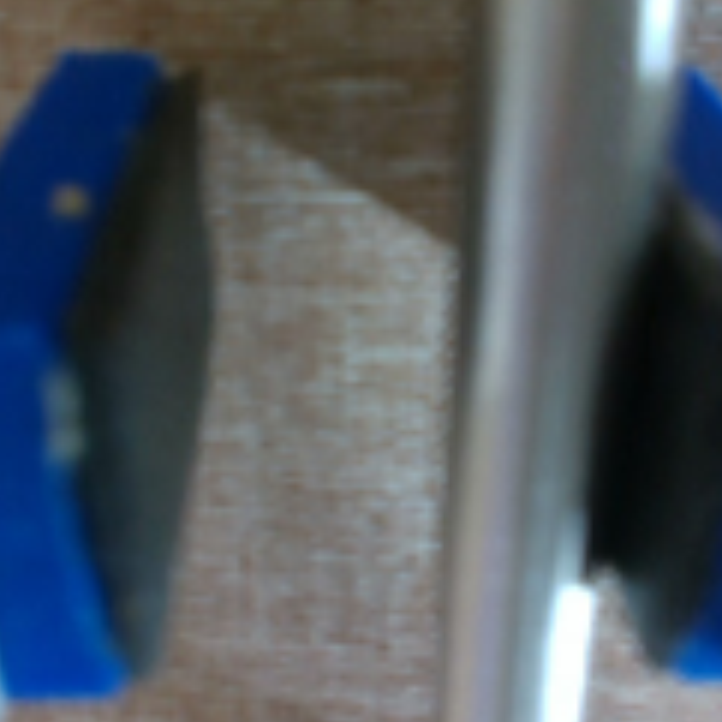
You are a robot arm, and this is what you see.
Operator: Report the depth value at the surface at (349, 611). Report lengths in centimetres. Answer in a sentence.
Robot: From the lens, the surface at (349, 611) is about 8.8 cm away.
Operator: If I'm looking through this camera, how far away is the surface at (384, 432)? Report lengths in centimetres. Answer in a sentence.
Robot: The surface at (384, 432) lies at roughly 8.2 cm from the camera.
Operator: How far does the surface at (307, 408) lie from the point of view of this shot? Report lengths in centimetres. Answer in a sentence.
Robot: In this image, the depth of the surface at (307, 408) is roughly 8.2 cm.
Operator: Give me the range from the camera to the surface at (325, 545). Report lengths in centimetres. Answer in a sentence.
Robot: Seen from the camera, the surface at (325, 545) lies at a depth of 8.6 cm.
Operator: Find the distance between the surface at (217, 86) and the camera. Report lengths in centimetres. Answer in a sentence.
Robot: Judging by eye, the surface at (217, 86) is 7.4 cm from the camera.
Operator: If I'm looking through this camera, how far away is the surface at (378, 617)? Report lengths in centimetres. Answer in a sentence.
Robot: The surface at (378, 617) appears at a camera distance of 8.8 cm.
